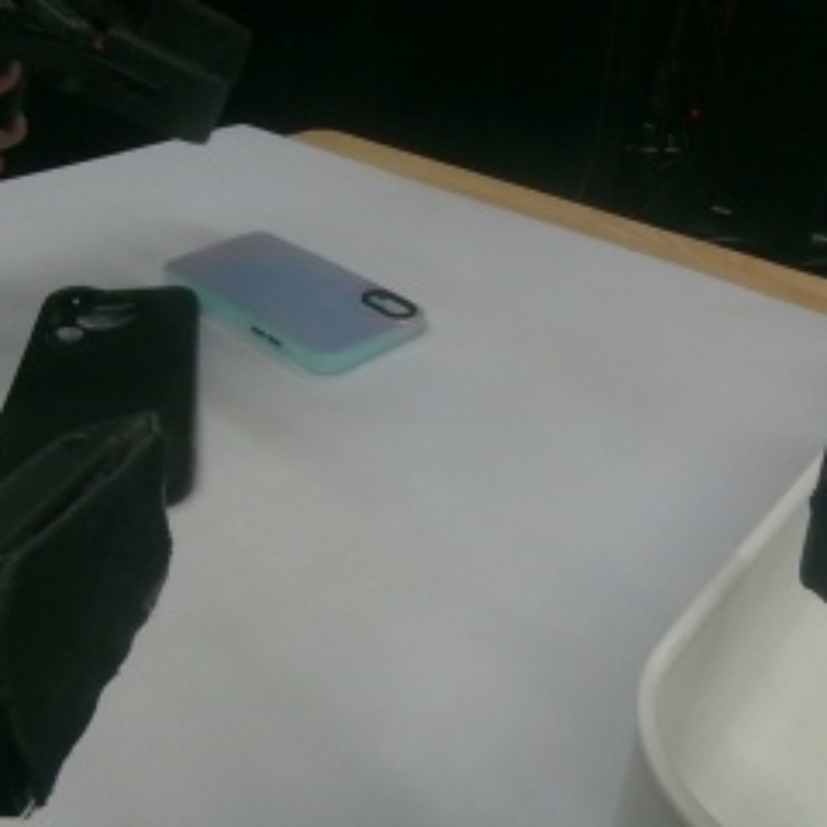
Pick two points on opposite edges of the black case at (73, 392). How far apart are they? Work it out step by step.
Actual size ≈ 7.7 cm
Endpoints: (10, 391), (192, 394)
Size in pixels = √((192 - 10)² + (394 - 391)²) = 182 px
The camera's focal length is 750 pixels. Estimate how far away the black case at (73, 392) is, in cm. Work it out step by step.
Depth = focal length × actual size / size in pixels = 750 × 7.7 / 182 = 31.7 cm
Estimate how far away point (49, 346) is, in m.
0.343
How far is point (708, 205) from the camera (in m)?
2.002
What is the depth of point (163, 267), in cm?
42.2
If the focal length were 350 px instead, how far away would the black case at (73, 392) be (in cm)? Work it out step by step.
Depth = focal length × actual size / size in pixels = 350 × 7.7 / 182 = 14.8 cm
